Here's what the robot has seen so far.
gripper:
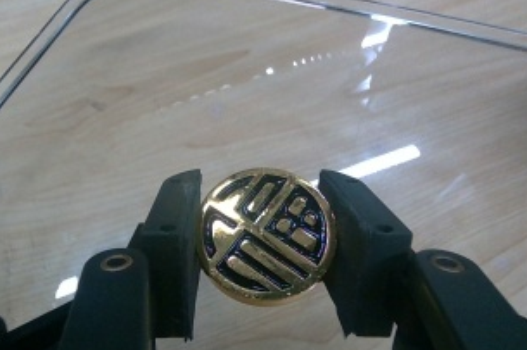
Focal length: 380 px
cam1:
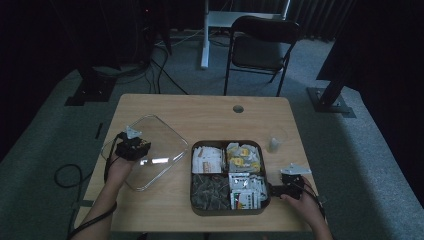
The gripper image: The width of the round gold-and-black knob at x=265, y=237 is 3.3 centimetres.
